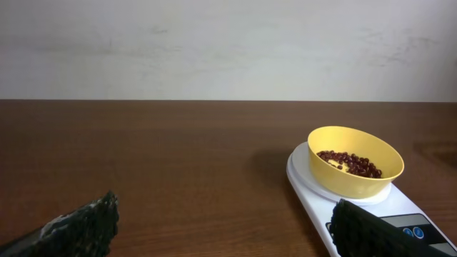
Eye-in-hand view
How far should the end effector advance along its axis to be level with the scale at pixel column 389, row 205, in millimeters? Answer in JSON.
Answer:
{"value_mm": 163}
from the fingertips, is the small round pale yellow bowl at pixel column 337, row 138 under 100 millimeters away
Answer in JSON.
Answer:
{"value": false}
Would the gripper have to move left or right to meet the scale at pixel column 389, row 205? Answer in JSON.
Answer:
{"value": "right"}
